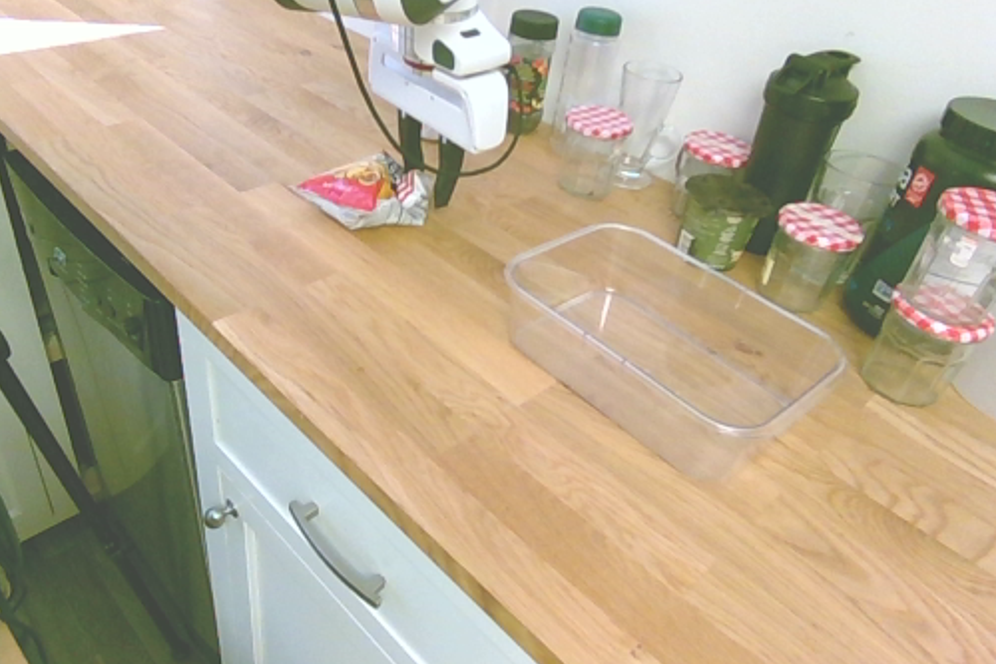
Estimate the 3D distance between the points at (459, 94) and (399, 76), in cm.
10.2
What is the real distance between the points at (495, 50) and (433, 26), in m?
0.063
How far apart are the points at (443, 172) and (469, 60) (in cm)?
14.7
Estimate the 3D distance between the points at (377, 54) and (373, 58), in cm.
1.1
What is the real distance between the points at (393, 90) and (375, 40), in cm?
5.6
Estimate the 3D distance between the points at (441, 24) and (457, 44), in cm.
2.9
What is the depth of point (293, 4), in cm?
69.1
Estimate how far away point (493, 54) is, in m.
0.726
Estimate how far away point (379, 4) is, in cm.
64.2
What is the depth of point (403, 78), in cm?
82.0
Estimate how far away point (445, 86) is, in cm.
76.9
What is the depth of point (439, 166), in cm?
83.8
